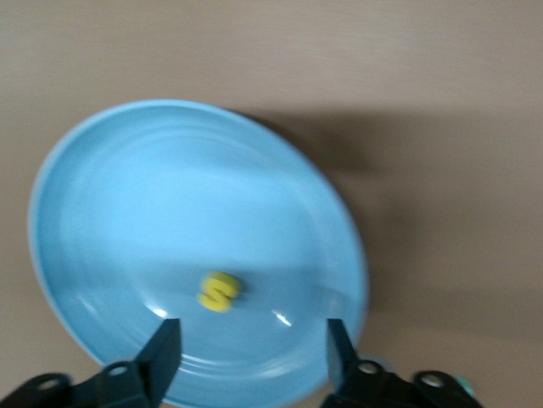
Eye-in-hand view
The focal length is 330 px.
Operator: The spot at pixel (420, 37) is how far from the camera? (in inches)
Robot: Roughly 6.0 in from the viewpoint.
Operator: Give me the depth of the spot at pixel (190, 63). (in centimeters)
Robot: 17.3 cm or so.
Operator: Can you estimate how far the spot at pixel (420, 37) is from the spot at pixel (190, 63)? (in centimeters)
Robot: Around 11.4 cm.
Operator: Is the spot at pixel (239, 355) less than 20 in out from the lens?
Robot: yes
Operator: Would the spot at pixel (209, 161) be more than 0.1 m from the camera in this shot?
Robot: yes
